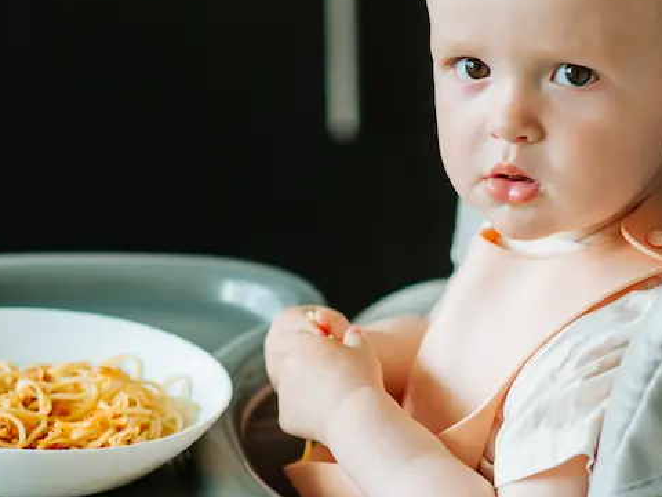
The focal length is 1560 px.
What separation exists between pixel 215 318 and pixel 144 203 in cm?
85

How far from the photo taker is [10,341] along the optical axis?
3.37 feet

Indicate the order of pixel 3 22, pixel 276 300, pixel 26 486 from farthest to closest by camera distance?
pixel 3 22 → pixel 276 300 → pixel 26 486

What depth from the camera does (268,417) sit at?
1.05 metres

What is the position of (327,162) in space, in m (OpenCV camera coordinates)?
(0.00, -0.11, 2.04)

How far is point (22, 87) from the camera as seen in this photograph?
1.97 m

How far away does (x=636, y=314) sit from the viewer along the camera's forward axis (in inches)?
33.8

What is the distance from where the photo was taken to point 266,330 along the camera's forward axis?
1111mm

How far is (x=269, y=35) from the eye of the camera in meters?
1.99

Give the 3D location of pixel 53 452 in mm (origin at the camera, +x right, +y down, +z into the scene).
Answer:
(-145, 106, 811)

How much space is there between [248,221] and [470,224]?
0.87 meters

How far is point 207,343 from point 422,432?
32cm

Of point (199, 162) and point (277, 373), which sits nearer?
point (277, 373)

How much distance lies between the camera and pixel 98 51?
197 cm

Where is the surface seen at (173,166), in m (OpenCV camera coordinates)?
(-0.21, -0.11, 2.02)

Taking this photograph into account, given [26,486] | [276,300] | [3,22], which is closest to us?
[26,486]

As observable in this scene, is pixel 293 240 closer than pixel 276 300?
No

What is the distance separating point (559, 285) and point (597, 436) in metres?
0.13

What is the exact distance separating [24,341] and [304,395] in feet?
0.73

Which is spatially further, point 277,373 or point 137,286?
point 137,286

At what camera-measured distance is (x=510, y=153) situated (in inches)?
34.1

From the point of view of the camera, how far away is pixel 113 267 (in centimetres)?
125

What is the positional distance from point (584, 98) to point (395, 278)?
1.25m
